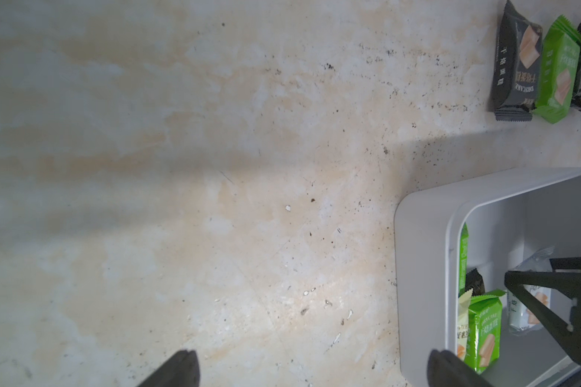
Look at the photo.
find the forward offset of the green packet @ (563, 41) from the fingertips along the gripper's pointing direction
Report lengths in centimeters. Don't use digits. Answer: twenty-two centimetres
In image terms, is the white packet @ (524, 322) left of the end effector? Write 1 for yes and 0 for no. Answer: 0
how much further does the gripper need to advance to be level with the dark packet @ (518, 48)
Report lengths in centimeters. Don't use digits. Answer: nineteen centimetres
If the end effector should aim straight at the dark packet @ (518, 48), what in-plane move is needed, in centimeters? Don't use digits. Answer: right by nineteen centimetres / up by eleven centimetres
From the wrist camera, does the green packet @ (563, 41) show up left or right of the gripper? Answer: right
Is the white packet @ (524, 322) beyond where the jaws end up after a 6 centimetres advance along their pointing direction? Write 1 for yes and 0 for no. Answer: 1
